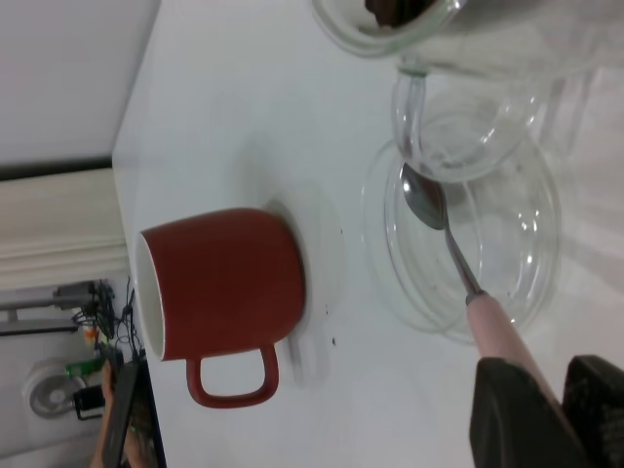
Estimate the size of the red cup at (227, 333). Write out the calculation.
Actual span ≈ 12.0 cm
Edge pixels: (209, 213), (238, 406)
Span in the image = sqrt((238 - 209)^2 + (406 - 213)^2) = 195 px
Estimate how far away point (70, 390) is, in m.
2.576
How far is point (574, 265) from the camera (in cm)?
18.3
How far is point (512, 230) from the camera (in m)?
0.203
